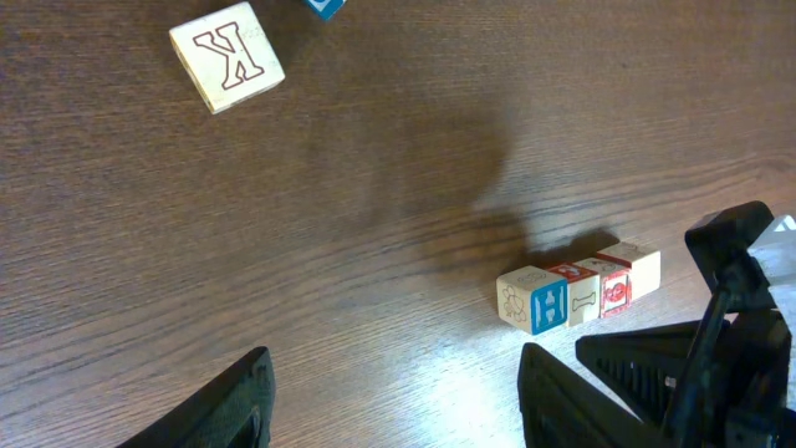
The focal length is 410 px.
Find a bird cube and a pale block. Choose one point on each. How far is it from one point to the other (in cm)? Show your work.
Bird cube: at (531, 288), depth ≈ 24.3 cm
Pale block: at (637, 256), depth ≈ 28.1 cm
Offset in the image plane ≈ 8.9 cm
Depth offset = 28.1 - 24.3 = 3.8 cm
Straight-line distance = √(offset in the image plane² + depth offset²) = √(8.9² + 3.8²) = 9.7 cm
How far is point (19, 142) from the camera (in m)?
0.152
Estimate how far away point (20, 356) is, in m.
0.162
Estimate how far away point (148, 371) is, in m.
0.183
